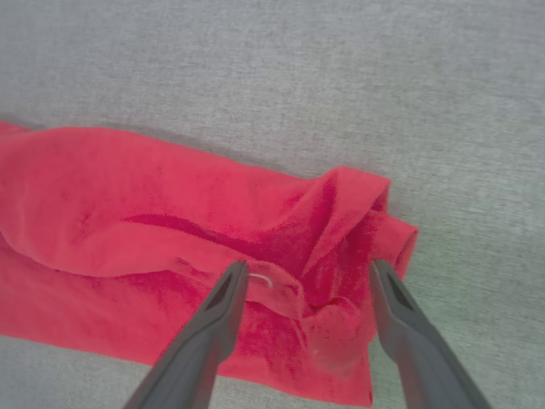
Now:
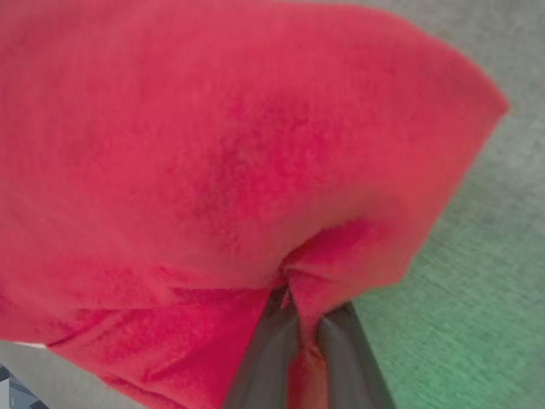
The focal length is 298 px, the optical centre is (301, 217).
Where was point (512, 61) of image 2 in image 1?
[293, 72]
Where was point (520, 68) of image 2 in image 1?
[298, 74]
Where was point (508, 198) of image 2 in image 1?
[312, 140]
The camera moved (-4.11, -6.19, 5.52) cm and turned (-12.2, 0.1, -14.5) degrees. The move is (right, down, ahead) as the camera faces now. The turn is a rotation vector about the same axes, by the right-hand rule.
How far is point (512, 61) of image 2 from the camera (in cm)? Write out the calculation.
Same point in image 1: (293, 72)
Lens distortion: too large to triangulate
Estimated depth ≈ 8.2 cm
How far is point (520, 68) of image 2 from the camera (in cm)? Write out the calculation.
Same point in image 1: (298, 74)
Lens distortion: too large to triangulate
Estimated depth ≈ 8.2 cm
